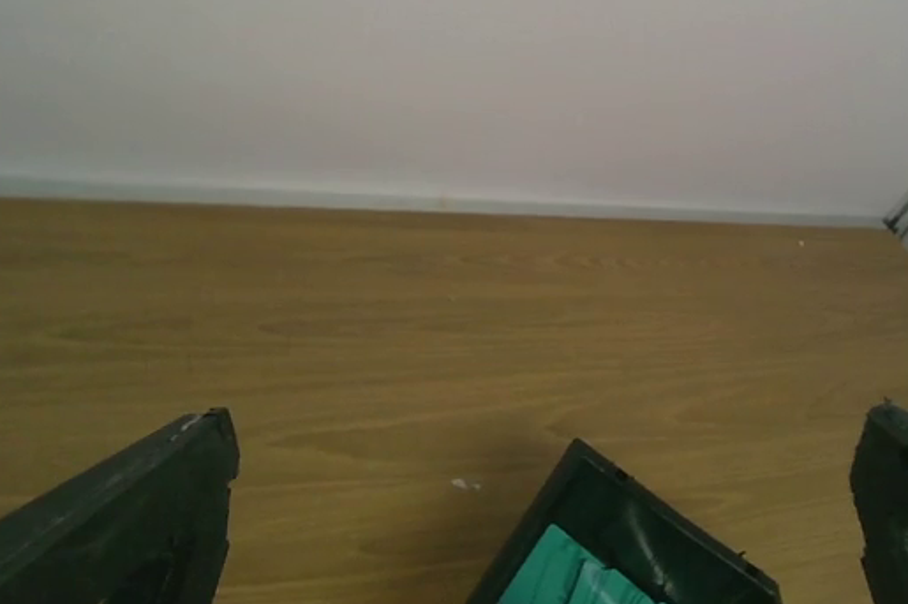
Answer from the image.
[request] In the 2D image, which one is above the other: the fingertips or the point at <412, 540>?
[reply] The fingertips
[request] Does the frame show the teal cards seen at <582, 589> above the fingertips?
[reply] No
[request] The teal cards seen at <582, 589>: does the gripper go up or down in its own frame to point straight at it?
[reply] Down
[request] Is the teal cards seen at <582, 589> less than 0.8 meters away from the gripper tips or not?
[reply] Yes
